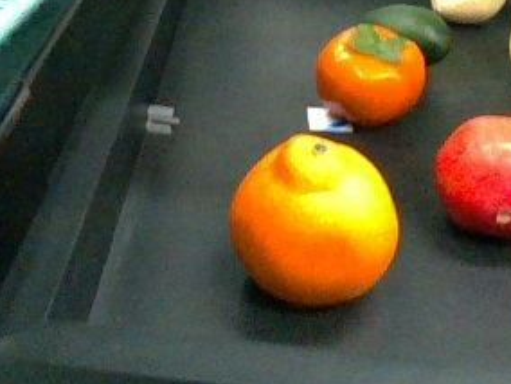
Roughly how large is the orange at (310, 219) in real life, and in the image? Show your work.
True span: about 9.6 cm
Opposite edges: (255, 164), (374, 284)
Span in the image = sqrt((374 - 255)^2 + (284 - 164)^2) = 169 px
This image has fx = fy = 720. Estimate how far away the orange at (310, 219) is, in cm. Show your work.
Distance = focal length * true span / span in the image = 720 * 9.6 / 169 = 40.9 cm
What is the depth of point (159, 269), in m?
0.443
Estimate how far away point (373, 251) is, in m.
0.396
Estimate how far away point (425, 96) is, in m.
0.661
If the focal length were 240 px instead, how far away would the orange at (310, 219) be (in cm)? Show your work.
Distance = focal length * true span / span in the image = 240 * 9.6 / 169 = 13.6 cm
